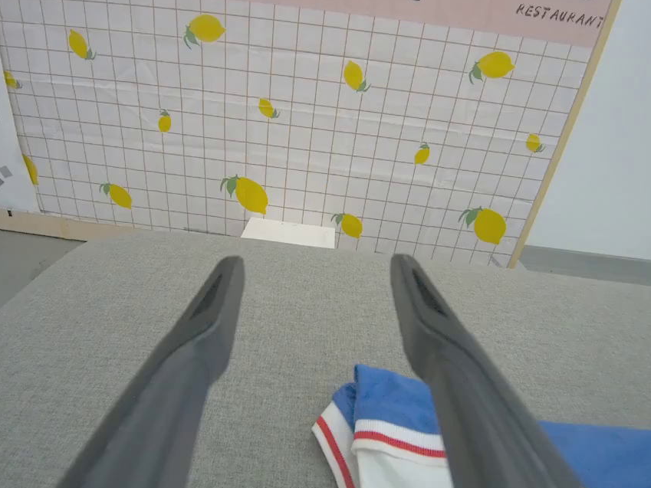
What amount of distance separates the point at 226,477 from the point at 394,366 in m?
0.130

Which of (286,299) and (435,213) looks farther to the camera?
(435,213)

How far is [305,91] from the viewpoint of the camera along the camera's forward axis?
29.37 inches

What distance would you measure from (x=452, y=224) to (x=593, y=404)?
25.24 inches

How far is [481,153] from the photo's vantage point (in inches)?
31.31

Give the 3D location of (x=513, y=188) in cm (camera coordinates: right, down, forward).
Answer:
(39.9, -11.8, 82.8)

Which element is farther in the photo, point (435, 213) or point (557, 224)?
point (557, 224)

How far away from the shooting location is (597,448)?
0.228 meters

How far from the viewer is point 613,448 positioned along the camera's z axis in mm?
228

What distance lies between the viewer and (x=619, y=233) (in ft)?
3.452

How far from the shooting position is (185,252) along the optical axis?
1.231 feet

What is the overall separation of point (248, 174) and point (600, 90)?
2.697 feet

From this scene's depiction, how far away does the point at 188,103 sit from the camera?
0.761 meters

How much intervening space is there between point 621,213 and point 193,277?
113.6cm

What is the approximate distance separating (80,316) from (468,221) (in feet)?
2.579

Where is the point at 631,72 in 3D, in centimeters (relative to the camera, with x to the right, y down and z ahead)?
(68.2, -38.4, 85.5)

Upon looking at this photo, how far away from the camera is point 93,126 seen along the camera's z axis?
788mm

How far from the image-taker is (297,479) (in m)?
0.195

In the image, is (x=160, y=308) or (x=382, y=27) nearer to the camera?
(x=160, y=308)

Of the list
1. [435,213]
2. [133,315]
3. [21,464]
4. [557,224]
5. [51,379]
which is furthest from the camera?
[557,224]

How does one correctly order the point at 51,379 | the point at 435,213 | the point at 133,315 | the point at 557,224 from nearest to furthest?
the point at 51,379, the point at 133,315, the point at 435,213, the point at 557,224

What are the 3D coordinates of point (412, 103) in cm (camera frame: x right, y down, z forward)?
(17.1, -27.7, 75.3)

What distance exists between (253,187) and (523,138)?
1.870 feet
